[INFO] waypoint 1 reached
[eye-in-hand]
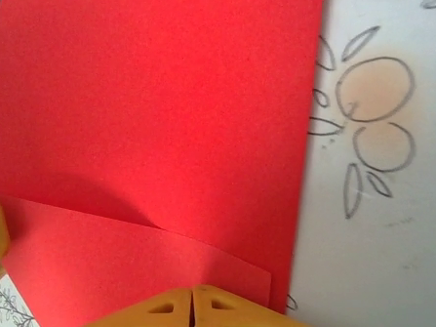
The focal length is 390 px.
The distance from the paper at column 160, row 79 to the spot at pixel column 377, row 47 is 5.0 cm.
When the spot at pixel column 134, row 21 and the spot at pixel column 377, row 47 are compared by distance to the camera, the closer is the spot at pixel column 377, row 47.
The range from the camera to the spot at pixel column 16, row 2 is 12.7 cm.
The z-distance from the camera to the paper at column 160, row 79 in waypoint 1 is 9.6 cm.
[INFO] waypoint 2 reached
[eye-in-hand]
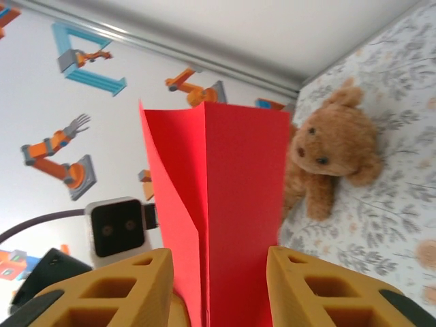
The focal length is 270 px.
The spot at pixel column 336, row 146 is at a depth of 37.1 cm.
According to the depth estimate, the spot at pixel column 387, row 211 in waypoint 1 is 6.9 cm from the camera.
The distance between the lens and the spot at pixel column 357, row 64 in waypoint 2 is 49.5 cm.
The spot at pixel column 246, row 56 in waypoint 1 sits 8.2 cm from the camera.
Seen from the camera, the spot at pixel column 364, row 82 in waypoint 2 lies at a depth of 46.0 cm.
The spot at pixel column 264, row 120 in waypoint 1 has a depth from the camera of 8.1 cm.
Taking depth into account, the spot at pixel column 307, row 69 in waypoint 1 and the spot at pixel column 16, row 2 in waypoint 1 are 10.7 cm apart.
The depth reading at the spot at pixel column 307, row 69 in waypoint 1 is 7.6 cm.
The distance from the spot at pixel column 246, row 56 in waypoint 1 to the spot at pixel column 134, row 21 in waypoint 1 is 3.6 cm.
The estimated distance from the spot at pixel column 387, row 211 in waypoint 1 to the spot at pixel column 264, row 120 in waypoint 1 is 2.9 cm.
